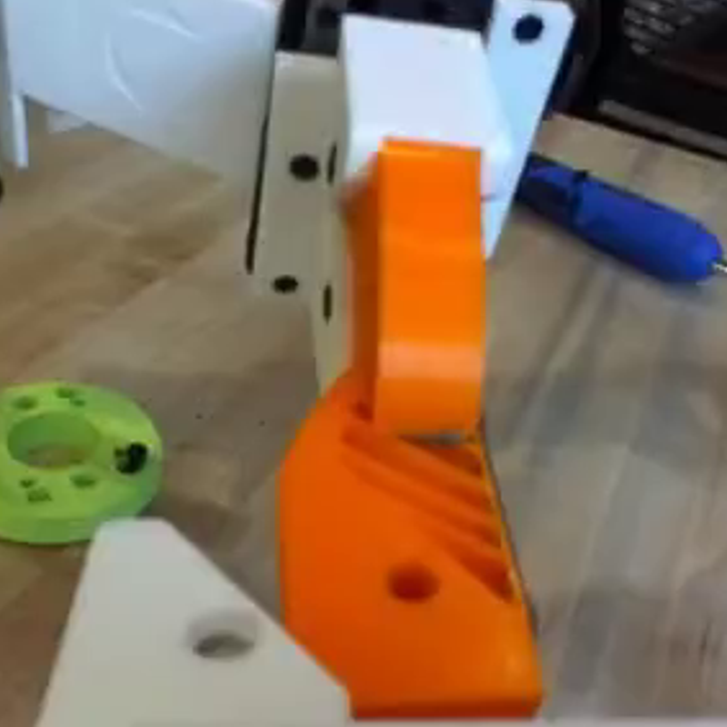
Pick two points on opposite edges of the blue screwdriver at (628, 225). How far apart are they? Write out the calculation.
Physical size ≈ 4.4 cm
Edge pixels: (613, 256), (642, 198)
Size in the image = √((642 - 613)² + (256 - 198)²) = 65 px
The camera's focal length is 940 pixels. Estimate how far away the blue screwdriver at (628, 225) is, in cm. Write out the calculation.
Depth = focal length · physical size / size in the image = 940 · 4.4 / 65 = 63.6 cm
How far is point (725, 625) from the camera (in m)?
0.398
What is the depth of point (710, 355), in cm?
58.7
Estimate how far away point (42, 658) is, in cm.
33.0
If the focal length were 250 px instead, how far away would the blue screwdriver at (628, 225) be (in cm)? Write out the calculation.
Depth = focal length · physical size / size in the image = 250 · 4.4 / 65 = 16.9 cm
